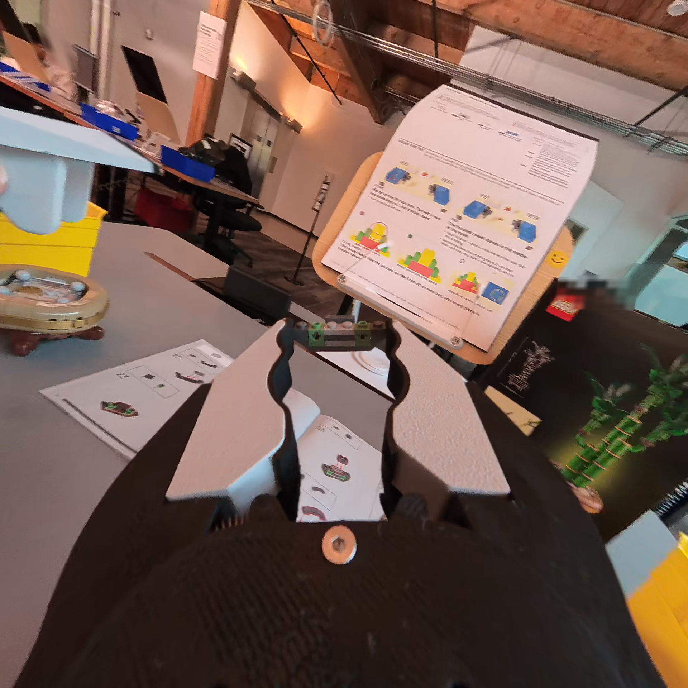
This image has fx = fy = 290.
Which sits closer to the camera, the point at x=280, y=364 or the point at x=539, y=30, in this frame?
point at x=280, y=364
What's the z-distance of the point at x=297, y=617 from the camera (metres)? Just the number.
0.04
Let me check the distance from the point at x=267, y=1 to the point at x=68, y=92. Give it in metres. Just the number.
3.14
What's the depth of the point at x=68, y=92 in this frame (metres)? Just the number.
2.65
